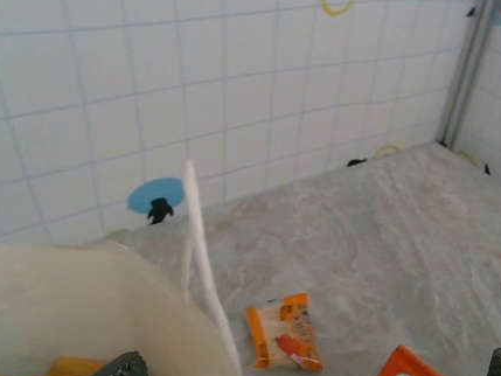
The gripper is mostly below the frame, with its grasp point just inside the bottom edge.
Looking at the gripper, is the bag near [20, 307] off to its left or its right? left
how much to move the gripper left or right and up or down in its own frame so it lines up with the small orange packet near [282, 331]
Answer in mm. 35 millimetres to the left, 280 millimetres down
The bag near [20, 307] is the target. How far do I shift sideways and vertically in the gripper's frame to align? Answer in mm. 174 millimetres to the left, 99 millimetres down
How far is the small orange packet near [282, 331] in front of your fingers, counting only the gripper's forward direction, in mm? roughly 331 millimetres
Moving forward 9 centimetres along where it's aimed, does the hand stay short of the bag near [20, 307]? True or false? true
